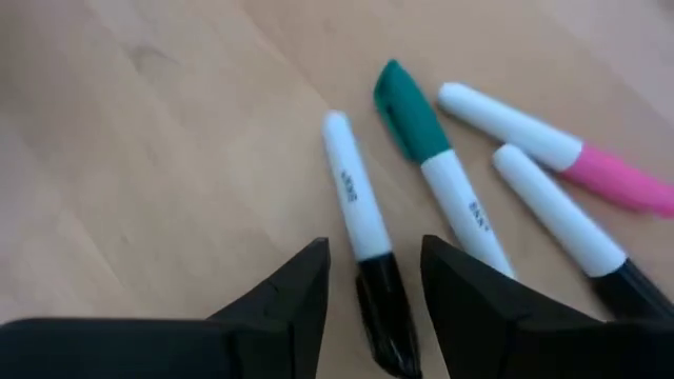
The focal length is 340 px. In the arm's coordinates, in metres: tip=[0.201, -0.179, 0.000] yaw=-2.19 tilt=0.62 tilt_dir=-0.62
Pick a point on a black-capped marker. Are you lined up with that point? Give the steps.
Black-capped marker: pixel (362, 237)
Going straight down, the gripper lands at: (371, 248)
Gap right in the image: about -0.003 m
Gap up in the image: about 0.004 m
Image right, in the arm's axes = (cos(yaw), sin(yaw)) = (cos(-2.19), sin(-2.19)) = (-0.580, -0.814)
Image up, in the arm's axes = (-sin(yaw), cos(yaw)) = (0.814, -0.580)
Move = gap right * image right + gap up * image up = -0.003 * (-0.580, -0.814) + 0.004 * (0.814, -0.580) = (0.005, 0.000) m
New position = tip + move = (0.201, -0.179) + (0.005, 0.000) = (0.206, -0.179) m
Length of the move = sqrt(0.005^2 + 0.000^2) = 0.005 m
Lined up (within 0.02 m)? 0.005 < 0.02, so yes
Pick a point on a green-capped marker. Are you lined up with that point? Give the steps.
Green-capped marker: pixel (437, 158)
Going straight down, the gripper lands at: (371, 248)
Gap right in the image: about 0.023 m
Gap up in the image: about 0.031 m
Image right, in the arm's axes = (cos(yaw), sin(yaw)) = (cos(-2.19), sin(-2.19)) = (-0.580, -0.814)
Image up, in the arm's axes = (-sin(yaw), cos(yaw)) = (0.814, -0.580)
Move = gap right * image right + gap up * image up = 0.023 * (-0.580, -0.814) + 0.031 * (0.814, -0.580) = (0.012, -0.037) m
New position = tip + move = (0.201, -0.179) + (0.012, -0.037) = (0.213, -0.216) m
Length of the move = sqrt(0.012^2 + (-0.037)^2) = 0.039 m
Lined up (within 0.02 m)? 0.039 >= 0.02, so no
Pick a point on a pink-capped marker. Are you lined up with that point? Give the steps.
Pink-capped marker: pixel (548, 147)
Going straight down, the gripper lands at: (371, 248)
Gap right in the image: about 0.064 m
Gap up in the image: about 0.037 m
Image right, in the arm's axes = (cos(yaw), sin(yaw)) = (cos(-2.19), sin(-2.19)) = (-0.580, -0.814)
Image up, in the arm's axes = (-sin(yaw), cos(yaw)) = (0.814, -0.580)
Move = gap right * image right + gap up * image up = 0.064 * (-0.580, -0.814) + 0.037 * (0.814, -0.580) = (-0.007, -0.074) m
New position = tip + move = (0.201, -0.179) + (-0.007, -0.074) = (0.194, -0.253) m
Length of the move = sqrt((-0.007)^2 + (-0.074)^2) = 0.074 m
Lined up (within 0.02 m)? 0.074 >= 0.02, so no
